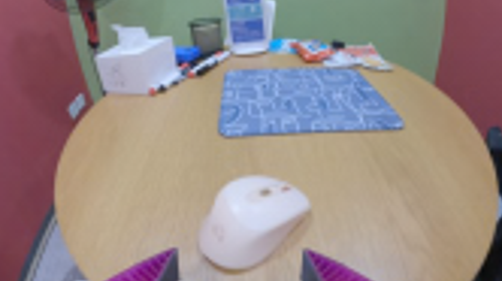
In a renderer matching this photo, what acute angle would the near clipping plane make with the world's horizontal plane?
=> 54 degrees
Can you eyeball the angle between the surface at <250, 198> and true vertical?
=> 79 degrees
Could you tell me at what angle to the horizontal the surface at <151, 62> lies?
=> 90 degrees
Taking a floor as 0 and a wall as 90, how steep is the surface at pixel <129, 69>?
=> 90 degrees
